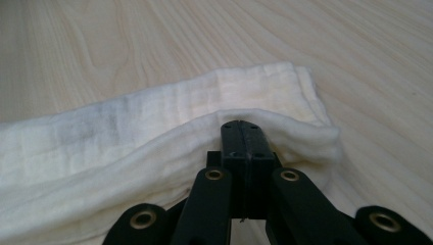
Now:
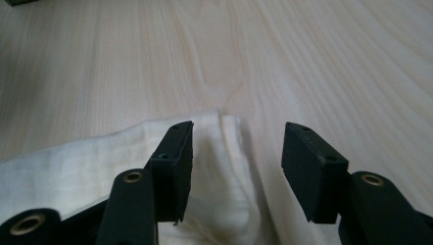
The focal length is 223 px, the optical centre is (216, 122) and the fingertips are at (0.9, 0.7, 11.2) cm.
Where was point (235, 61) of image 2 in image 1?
[121, 43]
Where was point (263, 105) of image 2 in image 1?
[147, 73]
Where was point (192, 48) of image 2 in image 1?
[80, 39]
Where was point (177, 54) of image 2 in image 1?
[65, 47]
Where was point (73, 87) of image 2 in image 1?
out of view
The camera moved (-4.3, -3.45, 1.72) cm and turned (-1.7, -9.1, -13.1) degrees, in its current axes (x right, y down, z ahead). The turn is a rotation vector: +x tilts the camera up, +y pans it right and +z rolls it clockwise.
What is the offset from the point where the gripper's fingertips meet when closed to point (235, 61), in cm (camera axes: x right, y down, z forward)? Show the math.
Match in image 1: (121, 43)
Lens distortion: small
Corrected for the turn = (121, 43) rotated by (1.7, 9.1, 13.1) degrees = (179, 24)
Shift in x = 179 − 235 = -56 px
Pixels from centre = 179 − 216 = -37 px
Depth = (focal length × move right − pixels from centre × move ahead) ÷ shift = (223 × (-4.3) − (-37) × 1.72) ÷ (-56) = (-958.9 − (-63.64)) ÷ (-56) = -895.26 ÷ (-56) = 16.0 cm
Right of the camera = (x − centre x) × depth ÷ focal length = (235 − 216) × 16.0 ÷ 223 = 1.4 cm
Down from the camera = (y − centre y) × depth ÷ focal length = (61 − 122) × 16.0 ÷ 223 = -4.4 cm
From the fingertips = (right, down, depth) − fingertips = (1.4, -4.4, 16.0) − (0.9, 0.7, 11.2) = (0.5, -5.1, 4.8) cm
Between the fingers? no
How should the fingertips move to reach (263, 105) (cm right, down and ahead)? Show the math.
Match in image 1: (147, 73)
Lens distortion: small
Corrected for the turn = (147, 73) rotated by (1.7, 9.1, 13.1) degrees = (197, 58)
Shift in x = 197 − 263 = -66 px
Pixels from centre = 197 − 216 = -19 px
Depth = (focal length × move right − pixels from centre × move ahead) ÷ shift = (223 × (-4.3) − (-19) × 1.72) ÷ (-66) = (-958.9 − (-32.68)) ÷ (-66) = -926.22 ÷ (-66) = 14.0 cm
Right of the camera = (x − centre x) × depth ÷ focal length = (263 − 216) × 14.0 ÷ 223 = 3.0 cm
Down from the camera = (y − centre y) × depth ÷ focal length = (105 − 122) × 14.0 ÷ 223 = -1.1 cm
From the fingertips = (right, down, depth) − fingertips = (3.0, -1.1, 14.0) − (0.9, 0.7, 11.2) = (2.1, -1.8, 2.8) cm
Between the fingers? no
